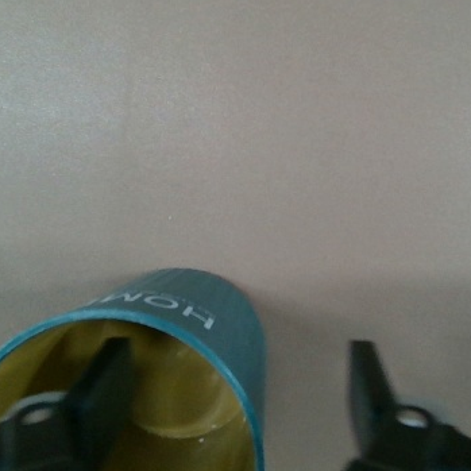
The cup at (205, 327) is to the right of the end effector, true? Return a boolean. False
